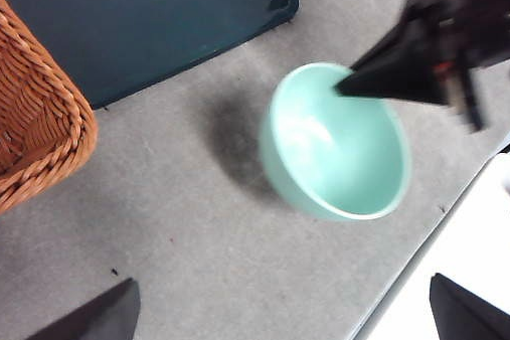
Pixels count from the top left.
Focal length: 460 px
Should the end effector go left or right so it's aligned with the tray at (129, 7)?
left

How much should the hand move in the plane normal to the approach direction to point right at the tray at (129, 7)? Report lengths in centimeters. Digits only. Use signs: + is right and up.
[-13.1, 7.1]

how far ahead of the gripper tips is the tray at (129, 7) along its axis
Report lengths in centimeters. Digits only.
30.1

